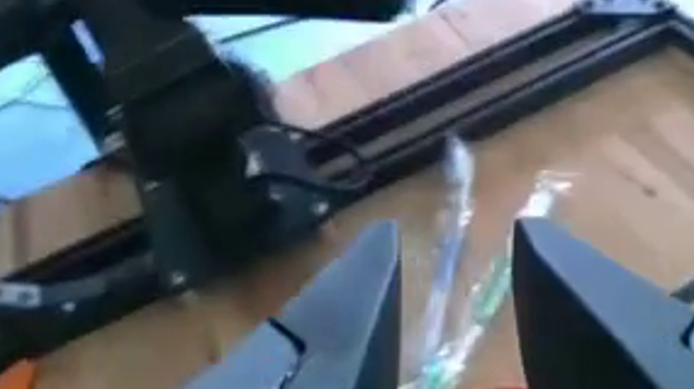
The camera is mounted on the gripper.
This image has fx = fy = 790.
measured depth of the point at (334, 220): 57 centimetres
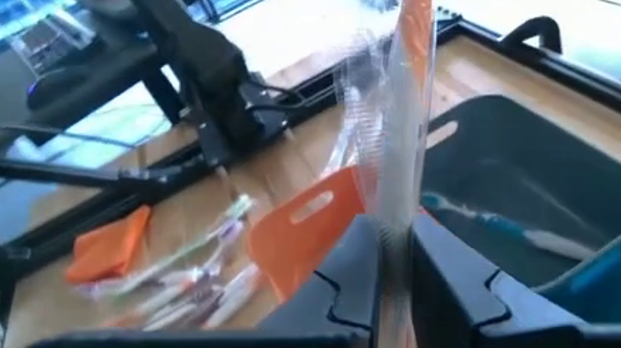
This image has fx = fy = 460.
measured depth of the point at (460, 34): 67 centimetres
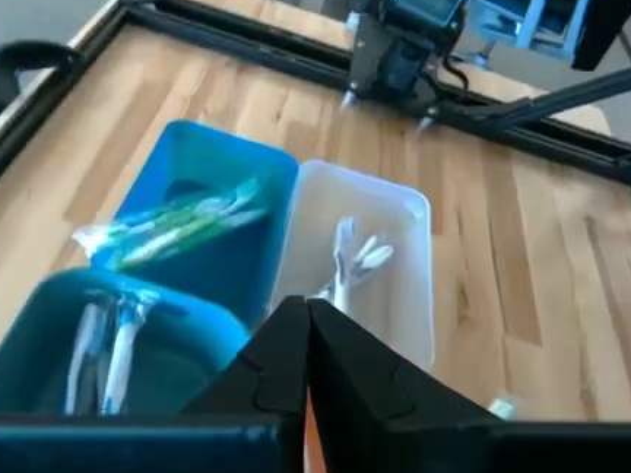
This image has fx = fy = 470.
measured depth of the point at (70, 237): 39 centimetres
